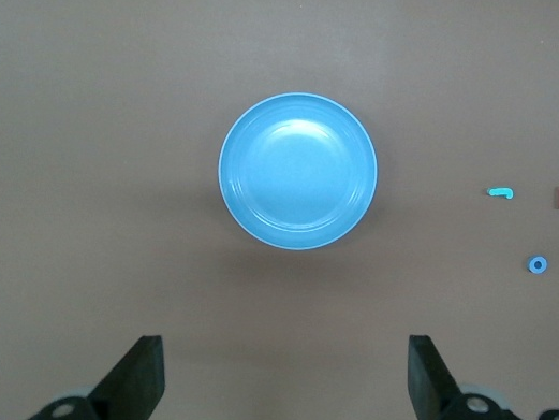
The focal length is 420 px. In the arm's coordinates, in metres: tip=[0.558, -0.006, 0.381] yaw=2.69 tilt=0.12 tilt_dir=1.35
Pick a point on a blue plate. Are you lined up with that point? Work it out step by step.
Blue plate: pixel (296, 158)
Where the gripper would land: (297, 177)
Offset right in the image ≈ 0.001 m
Offset up in the image ≈ 0.024 m
Image right, in the arm's axes = (cos(yaw), sin(yaw)) = (cos(2.69), sin(2.69)) = (-0.900, 0.436)
Image up, in the arm's axes = (-sin(yaw), cos(yaw)) = (-0.436, -0.900)
Move = offset right × image right + offset up × image up = 0.001 × (-0.900, 0.436) + 0.024 × (-0.436, -0.900) = (-0.011, -0.021) m
New position = tip + move = (0.558, -0.006) + (-0.011, -0.021) = (0.547, -0.027) m
Distance to move = √((-0.011)² + (-0.021)²) = 0.024 m
Lined up (within 0.02 m)? 0.024 ≥ 0.02, so no
